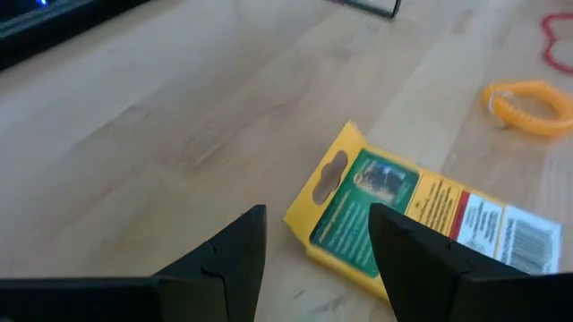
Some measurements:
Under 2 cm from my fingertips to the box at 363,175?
nope
